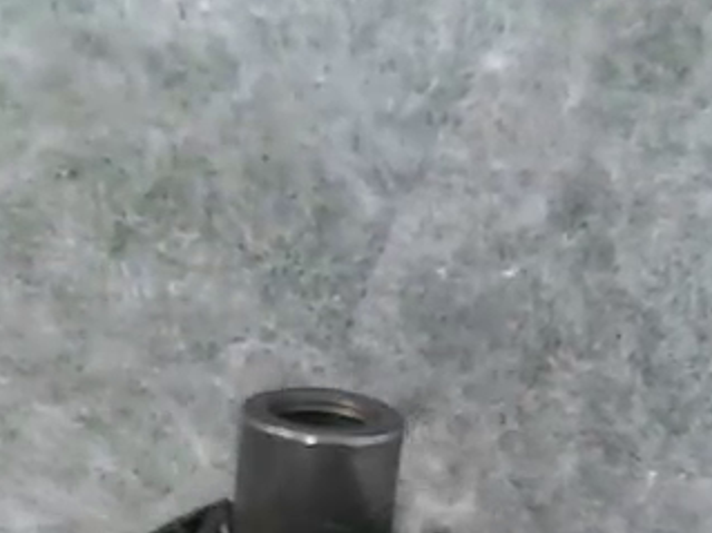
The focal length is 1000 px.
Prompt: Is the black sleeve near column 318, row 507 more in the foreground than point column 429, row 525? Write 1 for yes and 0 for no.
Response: 1

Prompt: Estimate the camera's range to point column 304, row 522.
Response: Looks like 4.5 inches.

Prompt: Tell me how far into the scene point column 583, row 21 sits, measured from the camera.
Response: I'd say 6.0 inches.

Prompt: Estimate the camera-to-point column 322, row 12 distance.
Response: 5.8 inches from the camera.

